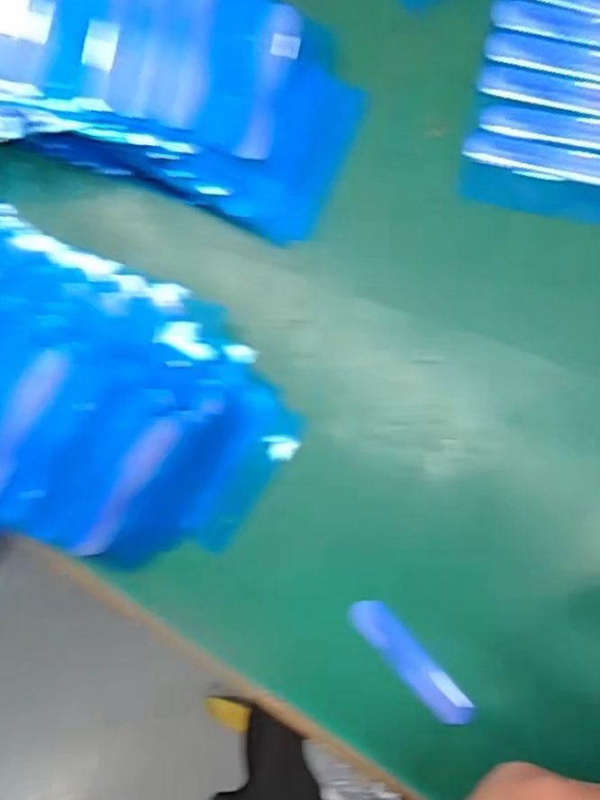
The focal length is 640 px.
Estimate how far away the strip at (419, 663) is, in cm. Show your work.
Opposite edges: (357, 602), (466, 724)
Physical span ~ 5.6 cm
Apparent span = sqrt((466 - 357)**2 + (724 - 602)**2) = 164 px
Distance = focal length * physical span / apparent span = 640 * 5.6 / 164 = 21.9 cm
